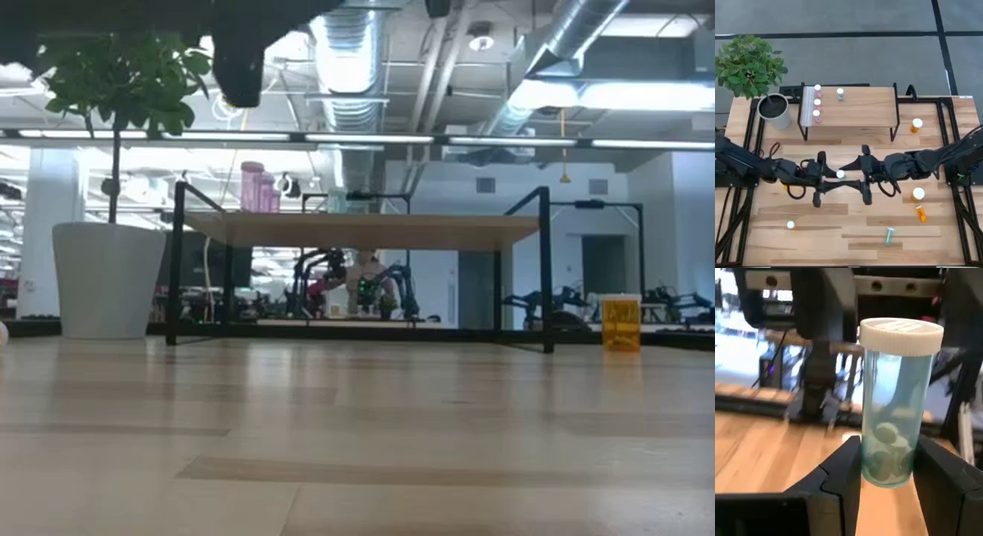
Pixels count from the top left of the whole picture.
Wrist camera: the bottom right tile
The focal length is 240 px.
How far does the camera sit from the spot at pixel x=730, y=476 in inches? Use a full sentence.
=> In this image, the depth of the spot at pixel x=730, y=476 is roughly 15.7 inches.
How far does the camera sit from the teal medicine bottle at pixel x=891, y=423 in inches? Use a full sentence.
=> In this image, the depth of the teal medicine bottle at pixel x=891, y=423 is roughly 3.3 inches.
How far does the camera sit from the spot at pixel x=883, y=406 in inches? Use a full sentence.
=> In this image, the depth of the spot at pixel x=883, y=406 is roughly 3.2 inches.
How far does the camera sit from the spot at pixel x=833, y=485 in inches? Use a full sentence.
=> In this image, the depth of the spot at pixel x=833, y=485 is roughly 2.5 inches.
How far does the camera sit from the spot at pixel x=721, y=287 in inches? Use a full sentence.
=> In this image, the depth of the spot at pixel x=721, y=287 is roughly 139.4 inches.
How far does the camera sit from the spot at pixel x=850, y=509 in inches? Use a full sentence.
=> In this image, the depth of the spot at pixel x=850, y=509 is roughly 2.9 inches.
